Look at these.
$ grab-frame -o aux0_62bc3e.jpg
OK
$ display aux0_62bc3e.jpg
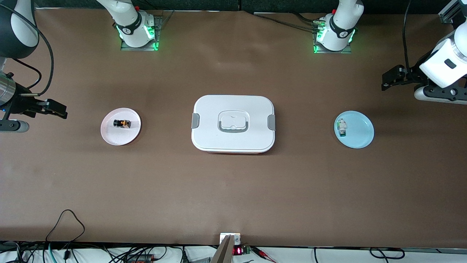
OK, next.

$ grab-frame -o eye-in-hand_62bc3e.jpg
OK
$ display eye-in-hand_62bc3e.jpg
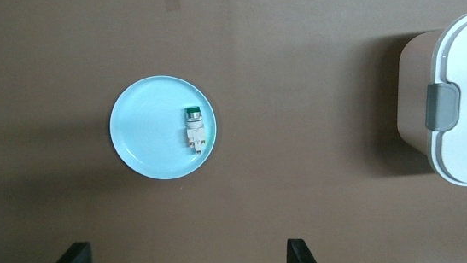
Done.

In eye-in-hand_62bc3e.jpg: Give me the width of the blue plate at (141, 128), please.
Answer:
18.7 cm.
